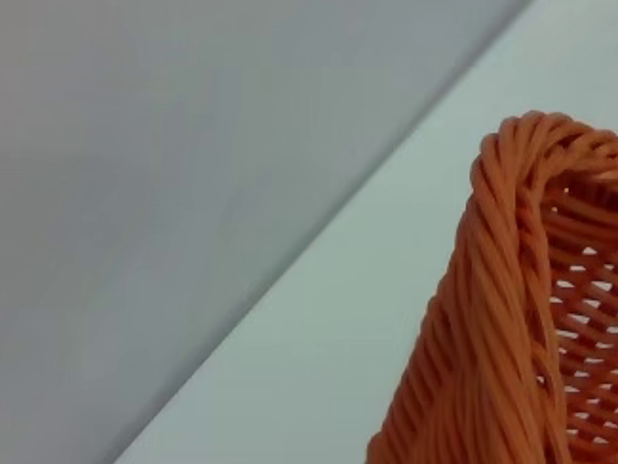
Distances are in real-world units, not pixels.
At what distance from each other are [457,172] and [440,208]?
1.7 cm

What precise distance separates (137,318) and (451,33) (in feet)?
0.549

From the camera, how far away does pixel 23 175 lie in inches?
13.28

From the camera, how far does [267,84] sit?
15.53 inches

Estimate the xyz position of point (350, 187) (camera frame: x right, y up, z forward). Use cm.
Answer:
(1.7, 1.8, 46.0)

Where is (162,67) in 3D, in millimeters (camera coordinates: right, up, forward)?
(-45, 51, 357)

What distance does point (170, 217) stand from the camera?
391mm

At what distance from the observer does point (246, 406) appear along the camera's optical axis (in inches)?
16.98

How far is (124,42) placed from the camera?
34.2 cm

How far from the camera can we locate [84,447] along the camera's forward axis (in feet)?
1.367

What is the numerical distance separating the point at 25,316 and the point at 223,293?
0.090 meters

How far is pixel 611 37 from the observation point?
0.472 meters

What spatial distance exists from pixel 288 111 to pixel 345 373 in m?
0.099

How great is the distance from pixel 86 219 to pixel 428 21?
6.28 inches

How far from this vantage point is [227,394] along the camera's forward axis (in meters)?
0.436

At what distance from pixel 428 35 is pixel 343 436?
6.14 inches

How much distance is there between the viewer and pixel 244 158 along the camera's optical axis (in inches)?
15.92

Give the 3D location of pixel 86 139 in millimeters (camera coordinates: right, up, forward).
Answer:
(-67, 28, 348)
